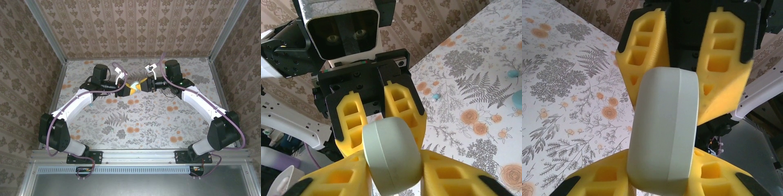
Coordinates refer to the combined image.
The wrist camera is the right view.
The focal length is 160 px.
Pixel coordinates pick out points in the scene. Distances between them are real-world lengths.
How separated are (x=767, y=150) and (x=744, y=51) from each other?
94.9cm

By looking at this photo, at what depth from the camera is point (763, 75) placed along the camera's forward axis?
398 mm

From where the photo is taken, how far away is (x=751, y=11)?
0.087 m

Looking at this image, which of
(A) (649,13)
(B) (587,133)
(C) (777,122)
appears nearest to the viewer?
(A) (649,13)

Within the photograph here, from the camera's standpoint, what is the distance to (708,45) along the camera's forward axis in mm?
85

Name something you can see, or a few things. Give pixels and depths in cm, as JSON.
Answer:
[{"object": "mint-green oval charging case", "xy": [664, 130], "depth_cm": 6.3}]

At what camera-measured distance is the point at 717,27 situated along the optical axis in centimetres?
9.2

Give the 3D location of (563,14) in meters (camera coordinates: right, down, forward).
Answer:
(-0.322, -0.298, 0.559)

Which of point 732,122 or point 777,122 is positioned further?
point 777,122

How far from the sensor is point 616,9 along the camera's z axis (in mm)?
633

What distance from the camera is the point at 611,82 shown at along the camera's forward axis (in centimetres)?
48.3

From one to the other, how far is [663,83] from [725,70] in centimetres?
3.9

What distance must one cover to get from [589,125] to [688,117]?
0.340 meters

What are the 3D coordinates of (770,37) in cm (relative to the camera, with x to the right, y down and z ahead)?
(44.5, -23.1, 60.2)

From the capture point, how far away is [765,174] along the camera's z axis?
0.650 metres

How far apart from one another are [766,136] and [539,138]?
1.076 m

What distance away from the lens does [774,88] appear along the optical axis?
377 millimetres

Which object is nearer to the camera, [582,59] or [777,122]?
[582,59]
